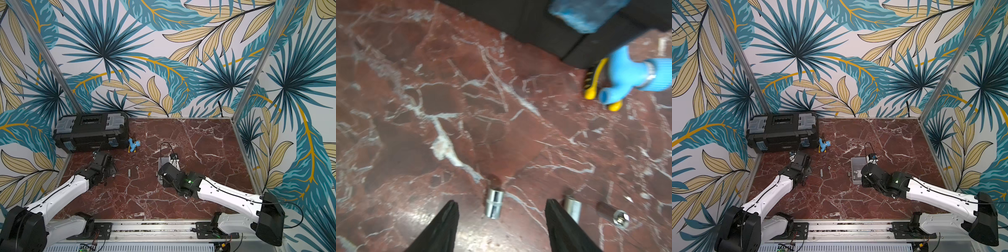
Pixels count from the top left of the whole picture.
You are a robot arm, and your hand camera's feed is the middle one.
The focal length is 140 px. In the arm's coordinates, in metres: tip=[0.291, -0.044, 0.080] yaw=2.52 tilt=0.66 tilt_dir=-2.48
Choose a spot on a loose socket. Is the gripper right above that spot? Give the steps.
Loose socket: pixel (494, 205)
Where the gripper would land: (488, 182)
Error right in the picture ≈ 0.005 m
Error up in the picture ≈ -0.020 m
Picture right, in the arm's axes = (cos(yaw), sin(yaw)) = (cos(2.52), sin(2.52)) = (-0.813, 0.582)
Picture up, in the arm's axes = (-sin(yaw), cos(yaw)) = (-0.582, -0.813)
Move = error right * picture right + error up * picture up = 0.005 * (-0.813, 0.582) + (-0.020) * (-0.582, -0.813) = (0.008, 0.019) m
Target = tip + move = (0.291, -0.044) + (0.008, 0.019) = (0.299, -0.025) m
Distance to move = sqrt(0.008^2 + 0.019^2) = 0.021 m
Lined up (within 0.02 m)? 0.021 >= 0.02, so no
